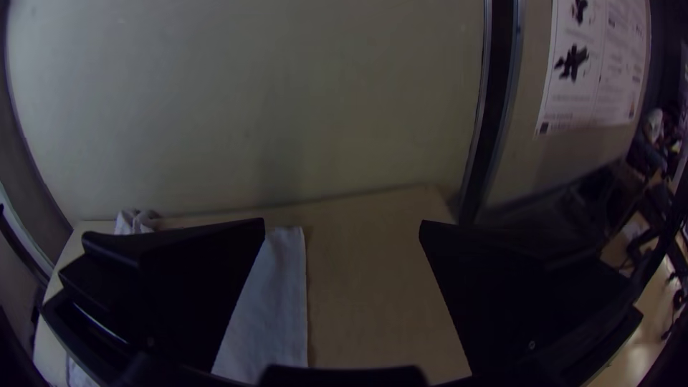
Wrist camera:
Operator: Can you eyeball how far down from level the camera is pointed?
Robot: 42 degrees
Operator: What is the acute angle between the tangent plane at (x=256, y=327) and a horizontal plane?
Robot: 1 degree
